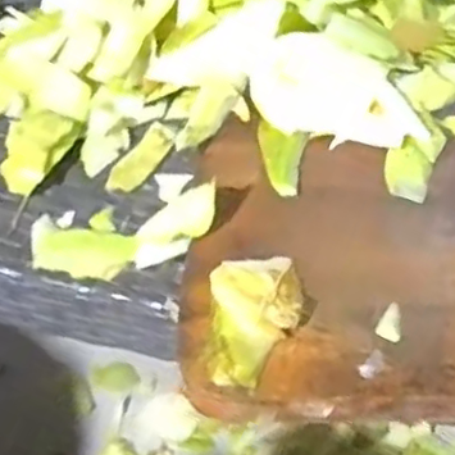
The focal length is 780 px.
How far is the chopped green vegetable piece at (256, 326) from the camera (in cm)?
36.3
